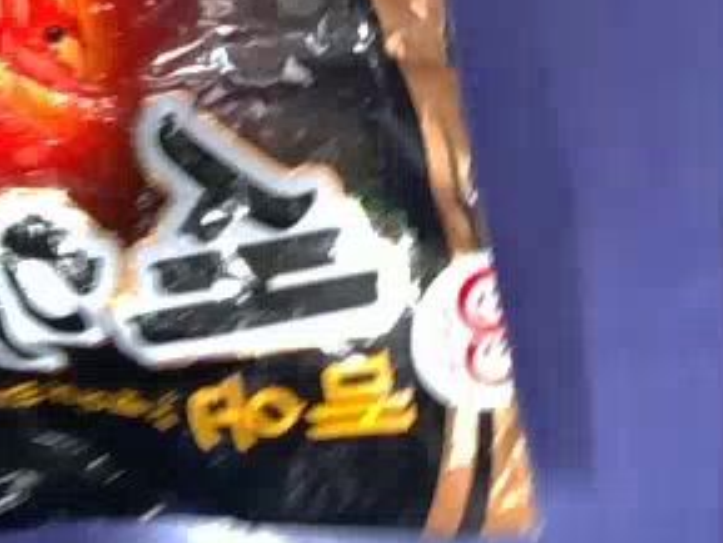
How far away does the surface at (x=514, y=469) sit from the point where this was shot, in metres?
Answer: 0.169 m
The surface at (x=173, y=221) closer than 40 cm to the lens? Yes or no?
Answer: yes
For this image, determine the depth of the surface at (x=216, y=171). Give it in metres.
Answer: 0.162 m
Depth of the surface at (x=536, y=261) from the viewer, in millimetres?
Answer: 185 mm
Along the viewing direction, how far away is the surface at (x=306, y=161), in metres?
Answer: 0.161 m
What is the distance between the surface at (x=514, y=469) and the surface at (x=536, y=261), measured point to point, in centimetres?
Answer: 3.9 cm
